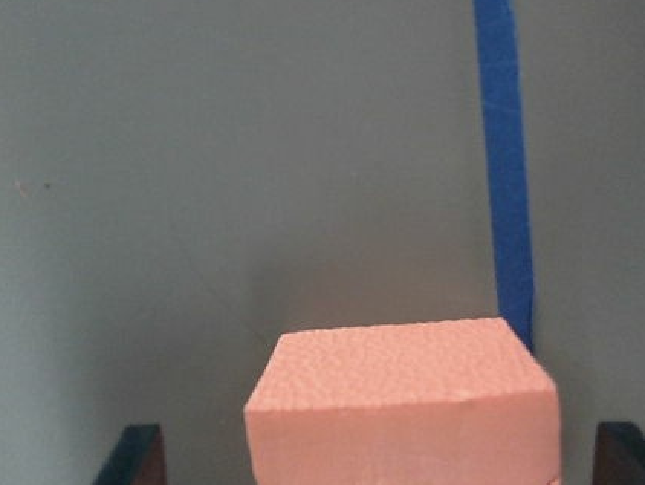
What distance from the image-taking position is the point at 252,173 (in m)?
0.191

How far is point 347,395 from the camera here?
132mm

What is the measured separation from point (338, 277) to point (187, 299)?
42 millimetres

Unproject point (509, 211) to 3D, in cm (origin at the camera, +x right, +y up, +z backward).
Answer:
(4.9, 0.8, -18.7)

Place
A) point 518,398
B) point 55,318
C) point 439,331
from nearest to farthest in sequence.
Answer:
point 518,398 < point 439,331 < point 55,318

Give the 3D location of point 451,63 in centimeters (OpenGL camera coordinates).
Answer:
(3.3, 4.6, -18.6)

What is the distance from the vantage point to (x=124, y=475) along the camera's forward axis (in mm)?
118

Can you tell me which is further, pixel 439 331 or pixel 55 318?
pixel 55 318

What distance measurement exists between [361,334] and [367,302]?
0.60 inches

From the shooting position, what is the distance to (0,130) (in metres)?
0.193

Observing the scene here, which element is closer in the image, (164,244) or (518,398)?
(518,398)

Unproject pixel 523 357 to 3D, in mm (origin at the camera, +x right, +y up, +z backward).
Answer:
(42, -24, -148)

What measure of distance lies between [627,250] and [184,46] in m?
0.128

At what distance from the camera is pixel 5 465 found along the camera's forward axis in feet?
0.651

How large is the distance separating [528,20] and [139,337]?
0.435 feet

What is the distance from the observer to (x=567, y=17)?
184mm

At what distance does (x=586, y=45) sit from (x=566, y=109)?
17 mm

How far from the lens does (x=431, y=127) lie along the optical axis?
18.7 cm

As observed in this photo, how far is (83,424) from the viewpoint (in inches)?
7.75

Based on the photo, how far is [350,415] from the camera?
0.127 meters

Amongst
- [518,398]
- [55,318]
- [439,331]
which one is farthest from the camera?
[55,318]

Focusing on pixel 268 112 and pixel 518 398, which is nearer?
pixel 518 398

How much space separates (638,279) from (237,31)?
0.124 m
